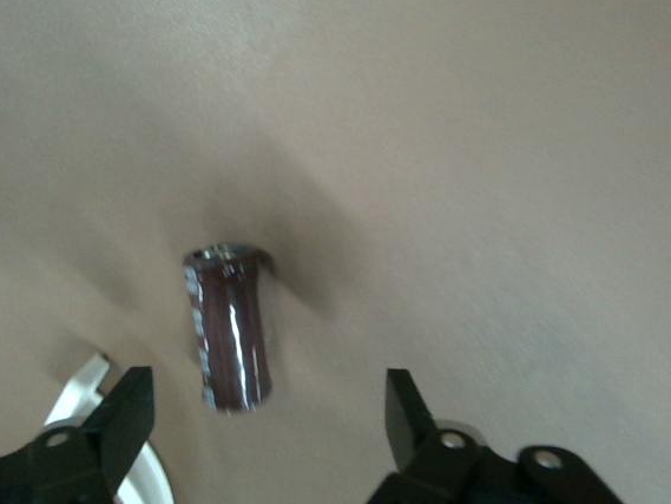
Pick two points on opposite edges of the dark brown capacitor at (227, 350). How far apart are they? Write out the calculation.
True span ≈ 6.6 cm
Opposite edges: (226, 243), (229, 410)
Span in the image = √((229 − 226)² + (410 − 243)²) = 167 px
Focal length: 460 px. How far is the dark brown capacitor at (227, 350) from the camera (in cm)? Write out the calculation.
Depth = focal length × true span ÷ span in the image = 460 × 6.6 ÷ 167 = 18.2 cm
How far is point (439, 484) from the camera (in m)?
0.089
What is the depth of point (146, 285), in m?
0.200
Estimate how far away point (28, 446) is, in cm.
10.9
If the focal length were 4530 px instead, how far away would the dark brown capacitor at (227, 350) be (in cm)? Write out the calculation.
Depth = focal length × true span ÷ span in the image = 4530 × 6.6 ÷ 167 = 179.0 cm
